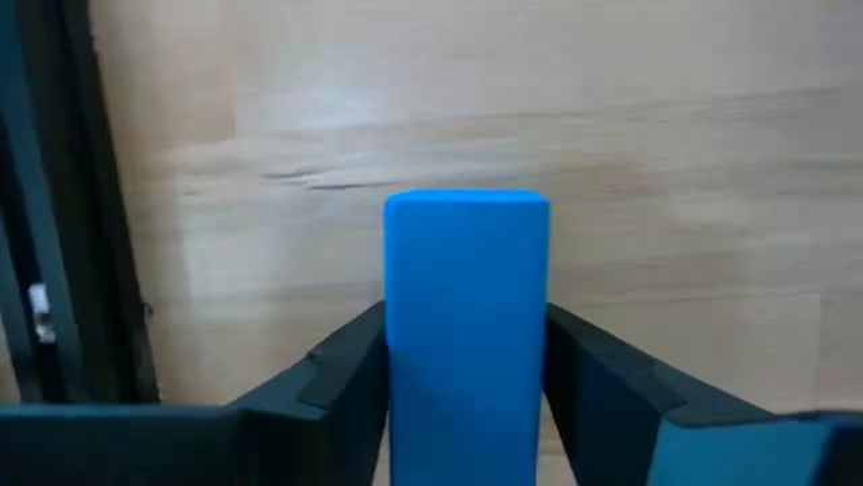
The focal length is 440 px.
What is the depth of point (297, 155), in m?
0.110
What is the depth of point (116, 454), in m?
0.035
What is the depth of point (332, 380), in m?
0.066
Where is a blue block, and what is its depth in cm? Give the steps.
Location: (465, 235)
Endpoints: (387, 338), (544, 338)
Span in pixels = 544 - 387 = 157 px
Physical span ≈ 2.9 cm
Distance = focal length × physical span / span in pixels = 440 × 2.9 / 157 = 8.1 cm
